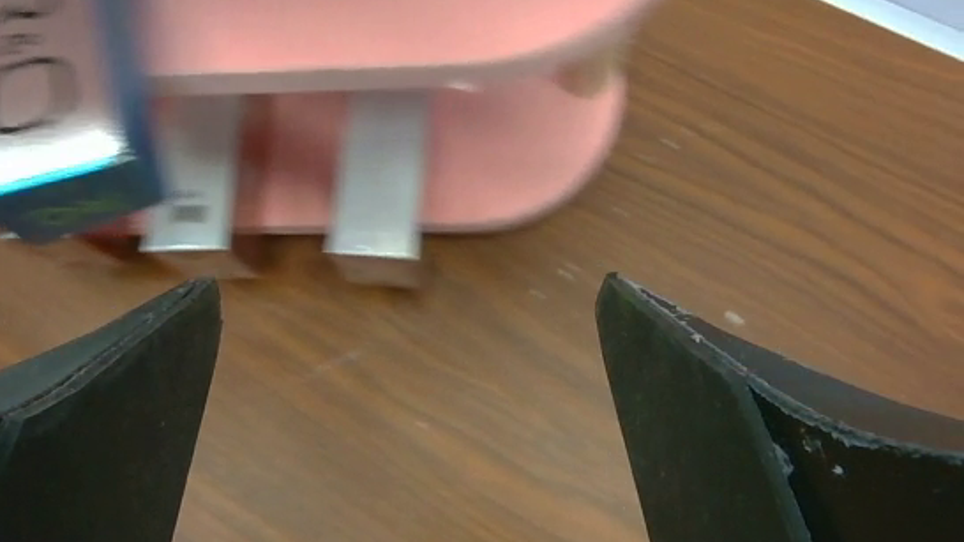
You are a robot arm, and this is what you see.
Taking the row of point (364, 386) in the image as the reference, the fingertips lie above it.
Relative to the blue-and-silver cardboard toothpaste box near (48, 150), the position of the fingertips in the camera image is lower.
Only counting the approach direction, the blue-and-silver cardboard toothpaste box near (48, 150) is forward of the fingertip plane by 5.1 centimetres.
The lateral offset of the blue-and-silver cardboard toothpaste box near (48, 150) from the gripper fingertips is 9.9 centimetres to the left.
